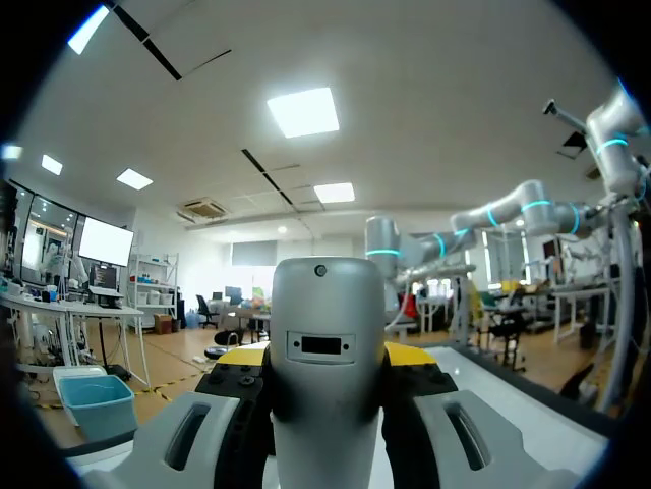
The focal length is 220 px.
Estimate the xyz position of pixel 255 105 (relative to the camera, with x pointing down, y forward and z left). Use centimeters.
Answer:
(-139.5, 161.1, 71.2)

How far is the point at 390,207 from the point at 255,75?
10.923ft

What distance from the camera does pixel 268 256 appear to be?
5.317m

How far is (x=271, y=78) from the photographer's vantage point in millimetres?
1333

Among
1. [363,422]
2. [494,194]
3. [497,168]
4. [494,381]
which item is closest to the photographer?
[363,422]

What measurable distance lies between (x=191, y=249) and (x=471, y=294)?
228.03 inches

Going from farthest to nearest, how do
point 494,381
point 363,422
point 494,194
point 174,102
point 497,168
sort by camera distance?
1. point 494,194
2. point 497,168
3. point 174,102
4. point 494,381
5. point 363,422

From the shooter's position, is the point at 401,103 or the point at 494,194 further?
the point at 494,194

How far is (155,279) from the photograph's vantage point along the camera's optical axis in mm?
3469

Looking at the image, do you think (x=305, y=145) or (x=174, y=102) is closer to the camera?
(x=174, y=102)

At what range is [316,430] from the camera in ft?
0.215

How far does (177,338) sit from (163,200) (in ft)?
8.483

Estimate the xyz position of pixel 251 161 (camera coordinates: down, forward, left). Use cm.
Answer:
(-118.1, 249.5, 102.7)

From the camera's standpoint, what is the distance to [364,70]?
1297mm

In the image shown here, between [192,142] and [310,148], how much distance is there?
4.772 feet

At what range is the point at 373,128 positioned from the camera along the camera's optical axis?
2.033 metres

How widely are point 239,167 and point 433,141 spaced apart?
2.530 m

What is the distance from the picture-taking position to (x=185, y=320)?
4.013 metres

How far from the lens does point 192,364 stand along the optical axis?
6.691 feet

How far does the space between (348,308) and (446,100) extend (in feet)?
7.630

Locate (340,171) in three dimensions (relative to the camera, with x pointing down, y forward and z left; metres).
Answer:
(-1.136, 2.893, -0.133)

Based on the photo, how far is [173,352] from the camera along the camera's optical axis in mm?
2246

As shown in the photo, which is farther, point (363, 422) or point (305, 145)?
point (305, 145)
